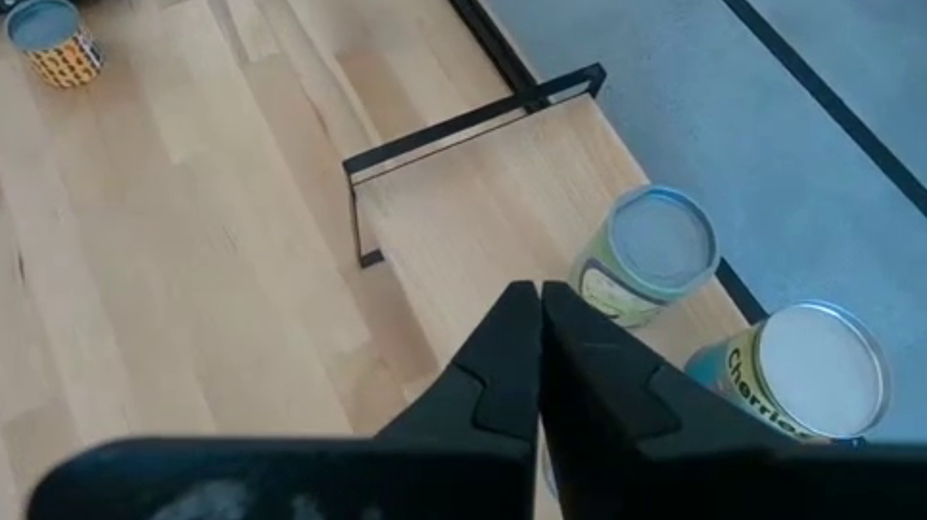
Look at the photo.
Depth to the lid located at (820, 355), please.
The camera is 30.7 cm from the lid located at (820, 355).
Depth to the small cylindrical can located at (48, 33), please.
The camera is 57.4 cm from the small cylindrical can located at (48, 33).
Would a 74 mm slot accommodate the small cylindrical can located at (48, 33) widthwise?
yes
